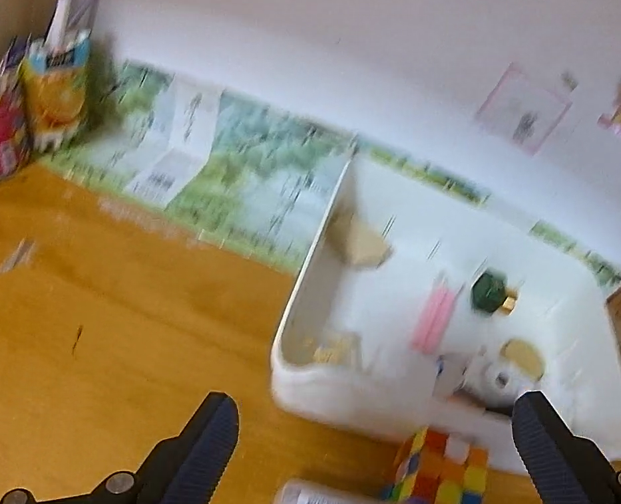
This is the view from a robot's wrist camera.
Depth reading at the surface at (507, 489)? Give it in inches. Reply in plain English. -> It's about 11.0 in away.
Depth reading at the surface at (251, 247)? Give it in inches. Reply in plain English. -> It's about 15.7 in away.
Depth reading at the surface at (534, 376)? Give it in inches. Reply in plain English. -> It's about 13.9 in away.
Depth reading at the surface at (97, 413)? Give it in inches. Reply in plain English. -> It's about 9.8 in away.
Depth reading at the surface at (347, 82)? Give it in inches. Reply in plain English. -> It's about 14.5 in away.
Depth reading at the surface at (454, 37)? Give it in inches. Reply in plain English. -> It's about 12.2 in away.
Give me the range from the camera to the surface at (178, 282). Give it in inches. Reply in plain English. -> 13.7 in, roughly.
